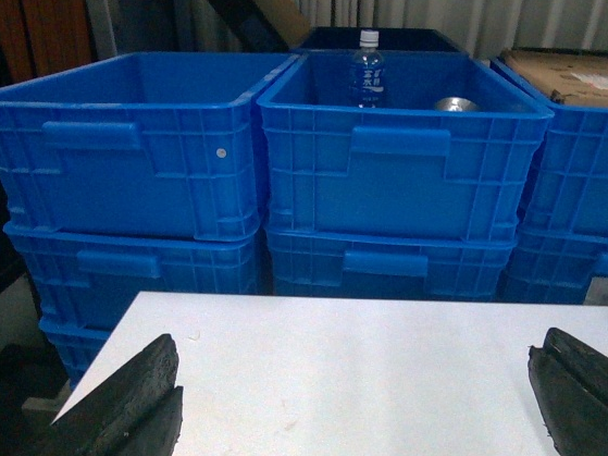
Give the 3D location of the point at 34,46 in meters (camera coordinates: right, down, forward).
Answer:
(-0.476, -0.321, 0.802)

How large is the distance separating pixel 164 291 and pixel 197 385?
0.185 m

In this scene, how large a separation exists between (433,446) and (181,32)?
109.6cm

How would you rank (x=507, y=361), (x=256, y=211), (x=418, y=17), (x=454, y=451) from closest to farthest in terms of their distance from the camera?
(x=454, y=451), (x=507, y=361), (x=256, y=211), (x=418, y=17)

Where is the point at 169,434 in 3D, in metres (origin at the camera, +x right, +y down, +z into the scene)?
(-0.030, 0.046, 0.097)

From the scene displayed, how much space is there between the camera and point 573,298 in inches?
23.04

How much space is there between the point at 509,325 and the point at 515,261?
0.137 metres

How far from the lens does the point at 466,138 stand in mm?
464

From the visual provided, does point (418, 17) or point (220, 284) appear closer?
point (220, 284)

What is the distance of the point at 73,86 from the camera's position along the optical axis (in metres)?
0.633

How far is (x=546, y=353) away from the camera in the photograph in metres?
0.095

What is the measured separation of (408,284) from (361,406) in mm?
216

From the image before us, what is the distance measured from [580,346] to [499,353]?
395mm

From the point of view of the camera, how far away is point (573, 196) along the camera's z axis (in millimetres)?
520

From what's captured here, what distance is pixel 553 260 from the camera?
0.561m

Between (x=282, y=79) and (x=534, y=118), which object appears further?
(x=282, y=79)

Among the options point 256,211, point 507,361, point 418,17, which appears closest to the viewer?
point 507,361

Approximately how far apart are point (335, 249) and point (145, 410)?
1.549 ft

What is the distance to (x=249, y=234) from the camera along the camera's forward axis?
0.526 metres

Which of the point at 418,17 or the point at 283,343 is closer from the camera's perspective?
the point at 283,343

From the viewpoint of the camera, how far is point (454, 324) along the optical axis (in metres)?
0.475

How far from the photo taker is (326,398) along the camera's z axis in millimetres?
393

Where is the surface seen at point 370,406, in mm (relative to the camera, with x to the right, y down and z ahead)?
(59, 159, 385)
